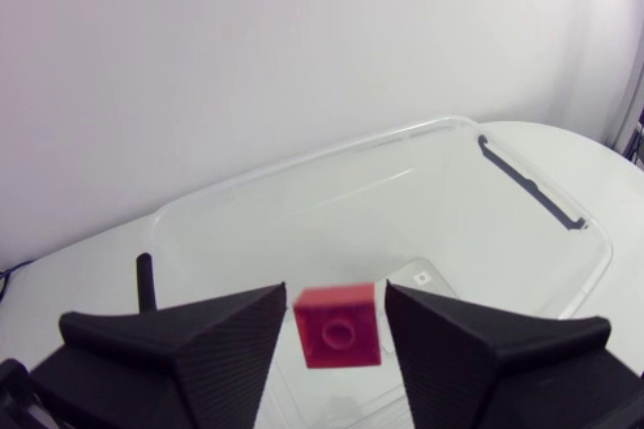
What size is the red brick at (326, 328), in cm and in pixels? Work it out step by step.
True size ≈ 2.6 cm
Endpoints: (299, 331), (376, 323)
Apparent size = √((376 − 299)² + (331 − 323)²) = 77 px
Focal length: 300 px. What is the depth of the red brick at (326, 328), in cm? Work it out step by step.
Depth = focal length × true size ÷ apparent size = 300 × 2.6 ÷ 77 = 10.1 cm
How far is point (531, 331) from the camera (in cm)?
4.4
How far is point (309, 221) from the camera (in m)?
0.235
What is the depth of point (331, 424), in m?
0.224
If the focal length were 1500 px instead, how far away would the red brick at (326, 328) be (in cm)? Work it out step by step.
Depth = focal length × true size ÷ apparent size = 1500 × 2.6 ÷ 77 = 50.6 cm
